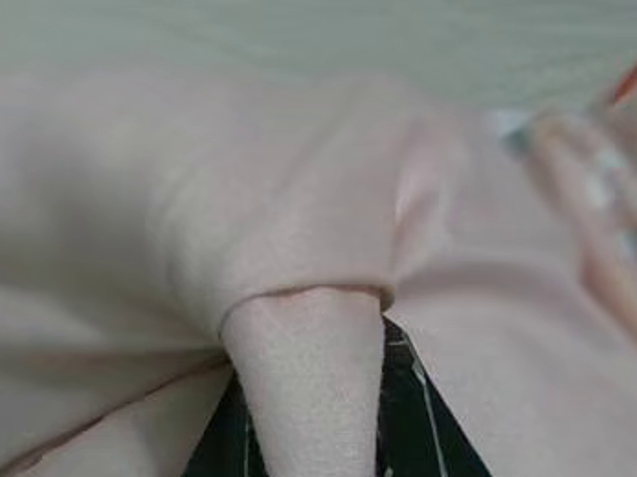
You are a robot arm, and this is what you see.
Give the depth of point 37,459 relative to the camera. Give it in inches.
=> Roughly 5.5 in.
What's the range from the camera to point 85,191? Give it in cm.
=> 12.5 cm.
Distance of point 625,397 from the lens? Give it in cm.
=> Roughly 14.2 cm from the viewpoint.
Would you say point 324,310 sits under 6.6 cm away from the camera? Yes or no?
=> no
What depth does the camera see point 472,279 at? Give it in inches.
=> 5.7 in from the camera.
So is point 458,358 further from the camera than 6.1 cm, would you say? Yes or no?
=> yes
